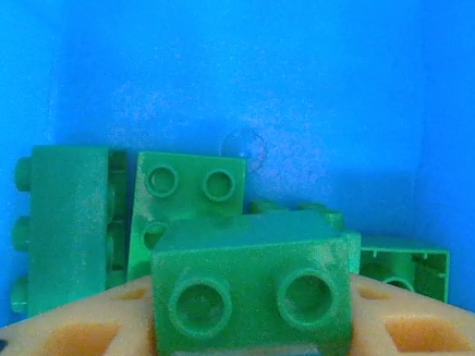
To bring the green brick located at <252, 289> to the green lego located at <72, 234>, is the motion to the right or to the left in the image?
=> left
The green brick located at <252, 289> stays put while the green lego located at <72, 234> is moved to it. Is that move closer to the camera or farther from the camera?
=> closer
